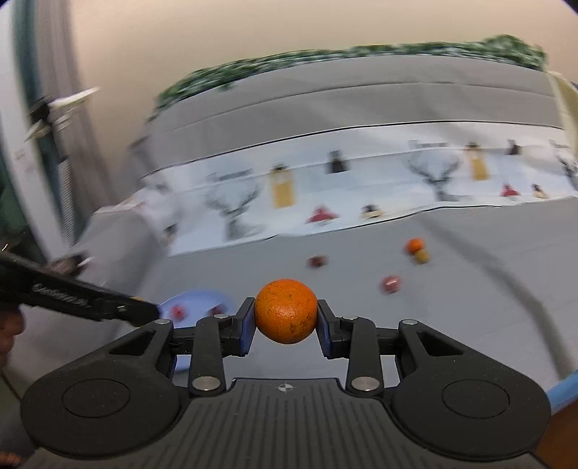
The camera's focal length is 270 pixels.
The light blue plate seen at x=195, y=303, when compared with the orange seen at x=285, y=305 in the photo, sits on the left.
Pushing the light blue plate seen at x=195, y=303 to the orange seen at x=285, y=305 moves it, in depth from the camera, closer
